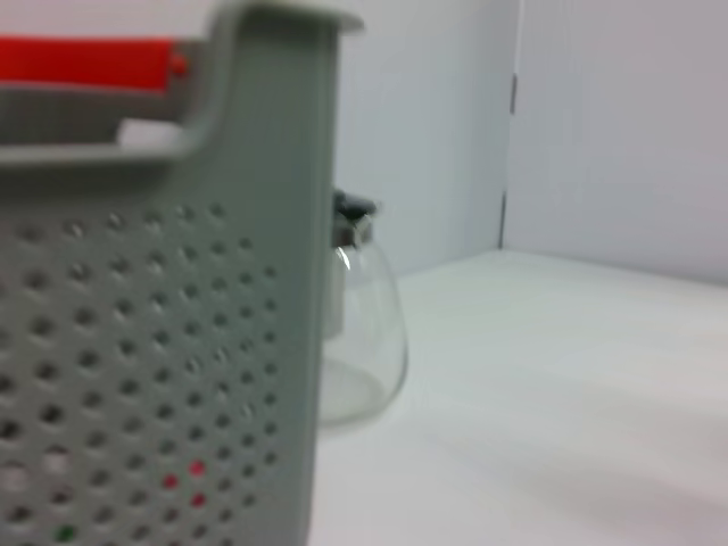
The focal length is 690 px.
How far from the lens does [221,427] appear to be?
0.20 m

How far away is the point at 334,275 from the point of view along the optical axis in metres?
0.37

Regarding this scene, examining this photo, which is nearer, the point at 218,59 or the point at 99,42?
the point at 218,59

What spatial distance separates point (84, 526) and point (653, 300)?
597mm

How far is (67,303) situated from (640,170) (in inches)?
28.20

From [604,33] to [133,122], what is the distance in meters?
0.59

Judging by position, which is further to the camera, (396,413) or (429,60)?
(429,60)

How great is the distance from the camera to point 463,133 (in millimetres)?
758

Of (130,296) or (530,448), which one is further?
(530,448)

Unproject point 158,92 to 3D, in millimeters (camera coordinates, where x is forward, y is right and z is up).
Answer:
(321, -91, 85)

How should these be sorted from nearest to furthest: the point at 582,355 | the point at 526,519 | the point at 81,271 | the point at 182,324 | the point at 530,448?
the point at 81,271 → the point at 182,324 → the point at 526,519 → the point at 530,448 → the point at 582,355

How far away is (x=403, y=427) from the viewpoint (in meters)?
0.39

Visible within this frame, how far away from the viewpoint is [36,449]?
0.16 meters

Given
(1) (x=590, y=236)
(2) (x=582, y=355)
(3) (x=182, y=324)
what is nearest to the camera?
(3) (x=182, y=324)

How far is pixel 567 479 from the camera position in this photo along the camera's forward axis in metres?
0.34

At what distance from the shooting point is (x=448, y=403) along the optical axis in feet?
1.38

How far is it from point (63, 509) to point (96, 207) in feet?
0.24

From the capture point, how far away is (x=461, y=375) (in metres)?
0.46

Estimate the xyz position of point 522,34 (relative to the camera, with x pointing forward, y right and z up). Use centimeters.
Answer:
(80.6, 19.1, 28.1)

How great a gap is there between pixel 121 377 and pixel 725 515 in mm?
278

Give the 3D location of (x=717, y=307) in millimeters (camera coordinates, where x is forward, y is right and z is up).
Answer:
(642, 331, -28)

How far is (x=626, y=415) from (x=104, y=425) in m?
0.33

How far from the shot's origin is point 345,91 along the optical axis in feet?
1.97
